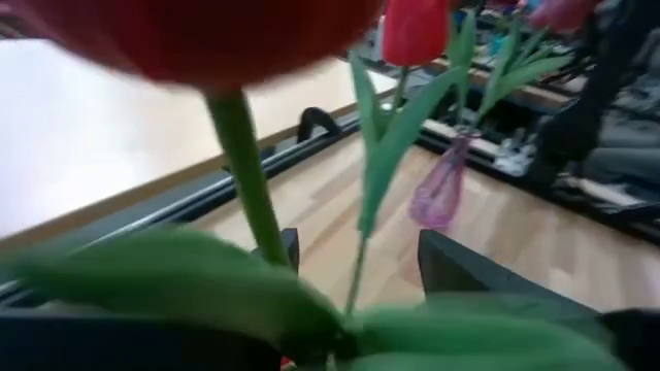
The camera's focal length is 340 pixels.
Please estimate how far pixel (71, 97) lies from pixel (350, 110).
(1) 112 cm
(2) 61 cm

(2) 61 cm

What's the range from the camera to pixel (458, 136)?
(1) 45 cm
(2) 11 cm
(3) 22 cm
(4) 6 cm

(1) 45 cm

Camera-to-pixel (350, 110) range?
(1) 88 cm
(2) 19 cm
(3) 41 cm
(4) 9 cm

(1) 88 cm

Work out how far pixel (314, 276) is from the camera's viewpoint.
(1) 38 cm
(2) 62 cm
(3) 100 cm

(1) 38 cm

Need to know how much deeper pixel (71, 97) is than pixel (436, 238).
(1) 56 cm
(2) 215 cm
(3) 137 cm
(4) 88 cm

(1) 56 cm

Is pixel (608, 90) farther from the camera than pixel (45, 108), or is it the other way around?
(1) pixel (45, 108)
(2) pixel (608, 90)

(1) pixel (45, 108)

How far do you reckon pixel (314, 276) is from pixel (458, 136)?
(1) 14 cm
(2) 10 cm
(3) 27 cm
(4) 19 cm

(3) 27 cm

